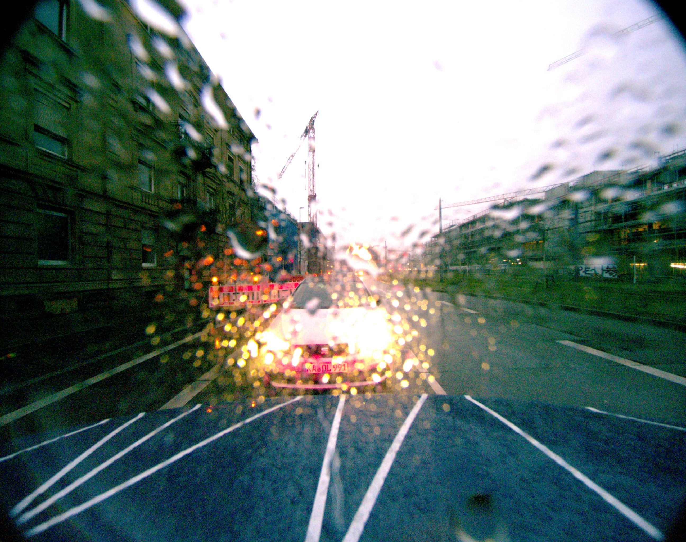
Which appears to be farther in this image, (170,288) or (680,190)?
(680,190)

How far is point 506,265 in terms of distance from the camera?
59.6 metres

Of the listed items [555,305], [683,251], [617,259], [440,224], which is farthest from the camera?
[617,259]

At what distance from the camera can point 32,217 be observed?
7.30m

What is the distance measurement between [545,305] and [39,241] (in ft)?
57.3

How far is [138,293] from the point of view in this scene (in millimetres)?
10764

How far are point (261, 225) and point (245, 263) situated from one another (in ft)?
21.0

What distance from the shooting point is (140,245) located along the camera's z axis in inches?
440

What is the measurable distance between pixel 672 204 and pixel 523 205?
103 ft

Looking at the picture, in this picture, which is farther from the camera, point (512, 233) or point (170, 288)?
point (512, 233)

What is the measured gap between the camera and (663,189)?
35111mm

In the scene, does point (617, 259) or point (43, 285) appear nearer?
point (43, 285)

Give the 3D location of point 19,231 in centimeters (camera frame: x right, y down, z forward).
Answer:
(-942, -122, 698)

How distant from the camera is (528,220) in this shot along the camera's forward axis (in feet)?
209

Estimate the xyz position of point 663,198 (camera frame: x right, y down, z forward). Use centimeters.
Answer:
(4882, -1146, 3690)

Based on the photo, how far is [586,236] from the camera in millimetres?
44850

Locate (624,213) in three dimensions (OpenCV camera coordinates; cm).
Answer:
(4482, -963, 3846)

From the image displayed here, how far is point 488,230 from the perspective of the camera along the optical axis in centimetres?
7982

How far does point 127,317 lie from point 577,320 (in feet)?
47.3

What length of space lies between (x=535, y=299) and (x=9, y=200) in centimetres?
1917

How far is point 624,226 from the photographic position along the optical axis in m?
38.5

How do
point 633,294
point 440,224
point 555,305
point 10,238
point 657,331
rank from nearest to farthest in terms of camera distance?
1. point 657,331
2. point 10,238
3. point 555,305
4. point 633,294
5. point 440,224

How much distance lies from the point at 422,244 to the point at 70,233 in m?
31.6
